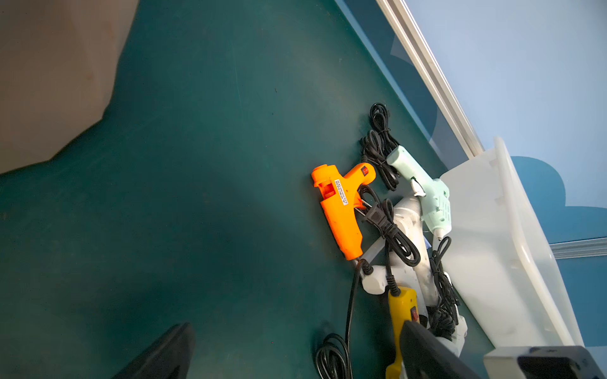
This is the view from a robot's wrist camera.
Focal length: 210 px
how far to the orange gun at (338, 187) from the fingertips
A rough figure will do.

14 centimetres.

